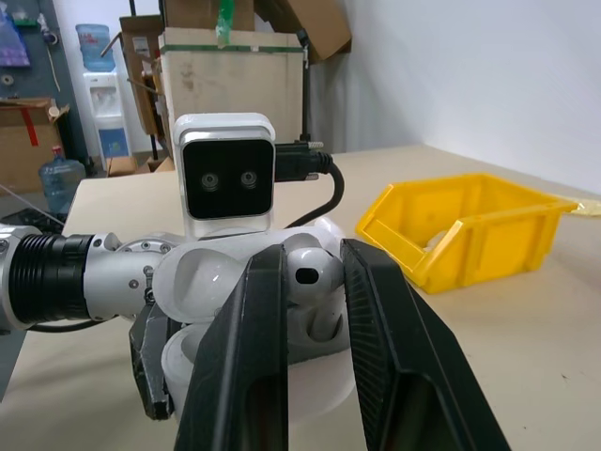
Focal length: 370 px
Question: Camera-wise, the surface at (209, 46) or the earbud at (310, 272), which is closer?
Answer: The earbud at (310, 272).

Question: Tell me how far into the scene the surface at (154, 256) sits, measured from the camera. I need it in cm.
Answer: The depth is 22.7 centimetres.

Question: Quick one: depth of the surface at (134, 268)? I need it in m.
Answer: 0.220 metres, roughly.

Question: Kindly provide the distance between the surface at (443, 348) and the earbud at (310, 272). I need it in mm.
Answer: approx 39 millimetres

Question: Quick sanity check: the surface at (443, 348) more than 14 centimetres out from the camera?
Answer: No.

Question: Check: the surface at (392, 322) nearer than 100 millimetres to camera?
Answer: Yes.

